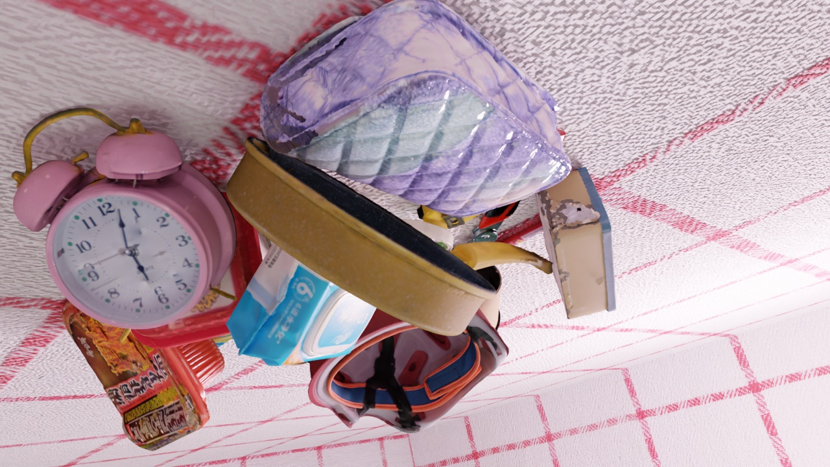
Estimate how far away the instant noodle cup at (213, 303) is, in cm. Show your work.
Edge pixels: (249, 222), (151, 347)
Physical size ≈ 14.0 cm
Size in the image = √((249 - 151)² + (347 - 222)²) = 159 px
Focal length ≈ 600 px
Distance = focal length × physical size / size in the image = 600 × 14.0 / 159 = 52.8 cm
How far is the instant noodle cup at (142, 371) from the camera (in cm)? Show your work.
Edge pixels: (63, 321), (224, 362)
Physical size ≈ 17.3 cm
Size in the image = √((224 - 63)² + (362 - 321)²) = 166 px
Distance = focal length × physical size / size in the image = 600 × 17.3 / 166 = 62.5 cm
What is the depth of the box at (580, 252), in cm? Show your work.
Edge pixels: (572, 170), (600, 312)
Physical size ≈ 15.4 cm
Size in the image = √((600 - 572)² + (312 - 170)²) = 145 px
Distance = focal length × physical size / size in the image = 600 × 15.4 / 145 = 63.7 cm
